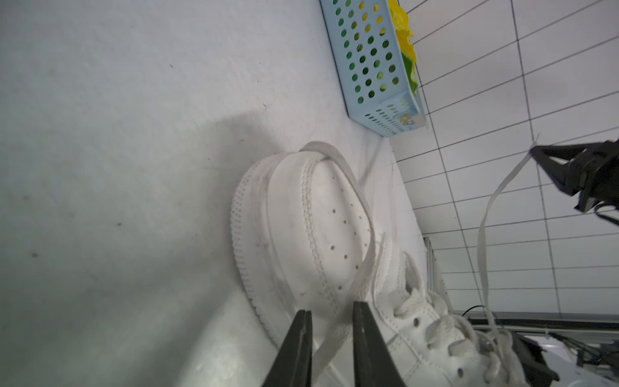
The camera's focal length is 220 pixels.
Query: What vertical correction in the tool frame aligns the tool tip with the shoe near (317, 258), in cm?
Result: The TCP, moving up or down in gripper coordinates to center on the shoe near (317, 258), needs to go 2.6 centimeters up.
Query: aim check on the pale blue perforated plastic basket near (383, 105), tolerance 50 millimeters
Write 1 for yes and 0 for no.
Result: 0
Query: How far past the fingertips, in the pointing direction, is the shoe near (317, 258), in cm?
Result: Around 0.6 centimeters forward.
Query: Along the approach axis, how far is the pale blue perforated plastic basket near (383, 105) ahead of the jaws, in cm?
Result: The pale blue perforated plastic basket near (383, 105): 22.5 centimeters.
